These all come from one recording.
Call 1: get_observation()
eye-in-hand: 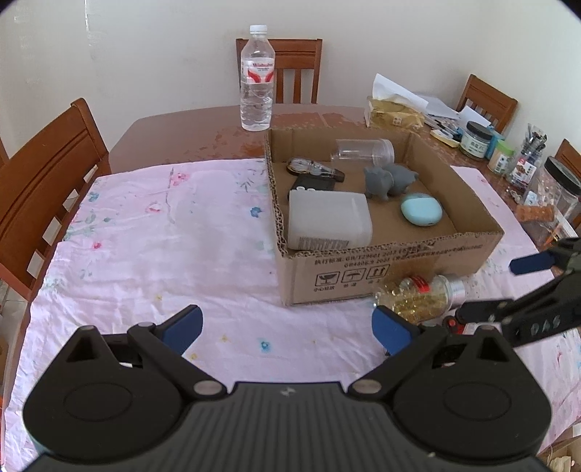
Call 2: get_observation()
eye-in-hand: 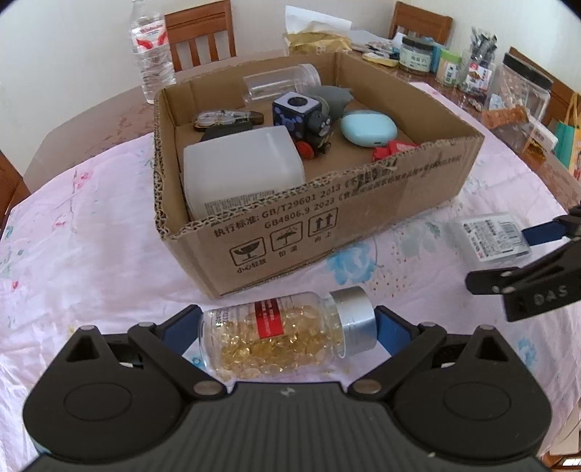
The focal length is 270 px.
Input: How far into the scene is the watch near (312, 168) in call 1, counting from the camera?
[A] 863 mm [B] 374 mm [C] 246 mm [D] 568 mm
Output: [B] 374 mm
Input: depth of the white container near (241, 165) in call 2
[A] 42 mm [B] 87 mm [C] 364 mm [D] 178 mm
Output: [D] 178 mm
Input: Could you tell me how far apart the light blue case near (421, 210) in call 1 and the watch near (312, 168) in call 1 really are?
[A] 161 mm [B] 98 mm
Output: [A] 161 mm
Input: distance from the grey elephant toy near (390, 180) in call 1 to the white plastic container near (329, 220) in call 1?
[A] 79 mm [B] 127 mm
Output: [B] 127 mm
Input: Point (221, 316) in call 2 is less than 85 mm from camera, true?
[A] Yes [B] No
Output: [B] No
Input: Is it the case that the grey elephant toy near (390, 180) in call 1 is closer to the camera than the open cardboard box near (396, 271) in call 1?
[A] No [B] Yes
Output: [A] No
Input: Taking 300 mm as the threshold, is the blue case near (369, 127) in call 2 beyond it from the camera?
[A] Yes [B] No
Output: [B] No
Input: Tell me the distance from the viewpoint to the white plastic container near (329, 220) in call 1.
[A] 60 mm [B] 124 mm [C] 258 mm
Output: [C] 258 mm
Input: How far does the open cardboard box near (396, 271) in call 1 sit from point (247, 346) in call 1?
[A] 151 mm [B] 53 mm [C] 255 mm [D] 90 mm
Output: [A] 151 mm
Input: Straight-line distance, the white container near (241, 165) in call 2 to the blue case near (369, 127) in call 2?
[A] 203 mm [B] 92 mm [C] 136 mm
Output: [C] 136 mm
